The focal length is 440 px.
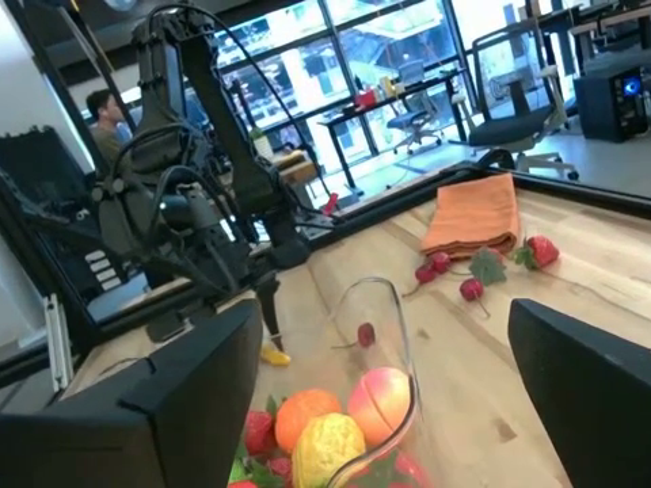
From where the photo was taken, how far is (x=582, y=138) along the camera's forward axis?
354.1 cm

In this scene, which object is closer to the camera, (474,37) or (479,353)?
(479,353)

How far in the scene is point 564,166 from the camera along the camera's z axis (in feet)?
9.68

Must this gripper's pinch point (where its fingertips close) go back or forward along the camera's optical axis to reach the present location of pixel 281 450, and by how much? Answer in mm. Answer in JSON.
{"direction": "forward", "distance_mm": 211}

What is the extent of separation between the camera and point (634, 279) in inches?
14.58

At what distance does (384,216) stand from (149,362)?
0.73 metres

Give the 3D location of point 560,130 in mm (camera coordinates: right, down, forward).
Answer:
(2195, -1056, 3942)

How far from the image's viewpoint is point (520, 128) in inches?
97.43

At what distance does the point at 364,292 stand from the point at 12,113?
4065mm

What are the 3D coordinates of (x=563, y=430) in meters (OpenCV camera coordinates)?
(0.047, 0.037, 0.083)

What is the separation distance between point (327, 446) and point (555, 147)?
13.163 ft

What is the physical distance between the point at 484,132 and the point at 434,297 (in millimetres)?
2465

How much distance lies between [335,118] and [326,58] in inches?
21.98

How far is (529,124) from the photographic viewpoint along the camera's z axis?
2.45 meters

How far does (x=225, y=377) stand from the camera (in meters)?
0.08

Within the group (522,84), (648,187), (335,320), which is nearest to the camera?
(335,320)

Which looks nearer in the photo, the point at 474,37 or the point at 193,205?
the point at 193,205

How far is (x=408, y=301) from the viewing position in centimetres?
49.2

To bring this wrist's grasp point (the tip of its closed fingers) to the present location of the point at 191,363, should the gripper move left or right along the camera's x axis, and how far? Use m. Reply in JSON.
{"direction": "left", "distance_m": 0.039}

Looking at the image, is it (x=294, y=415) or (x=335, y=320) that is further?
(x=335, y=320)

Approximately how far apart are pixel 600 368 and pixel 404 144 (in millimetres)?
4102

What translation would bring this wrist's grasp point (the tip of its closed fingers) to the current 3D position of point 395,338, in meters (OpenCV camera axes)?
(0.052, 0.076, 0.329)

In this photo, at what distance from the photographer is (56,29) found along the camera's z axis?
3.31 m

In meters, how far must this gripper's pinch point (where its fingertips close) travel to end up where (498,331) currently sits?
0.31

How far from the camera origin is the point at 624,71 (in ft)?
9.83

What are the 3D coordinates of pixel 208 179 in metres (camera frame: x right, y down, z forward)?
(-0.128, -0.071, 0.495)

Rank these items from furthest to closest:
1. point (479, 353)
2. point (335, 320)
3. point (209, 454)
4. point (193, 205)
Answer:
point (335, 320)
point (193, 205)
point (479, 353)
point (209, 454)
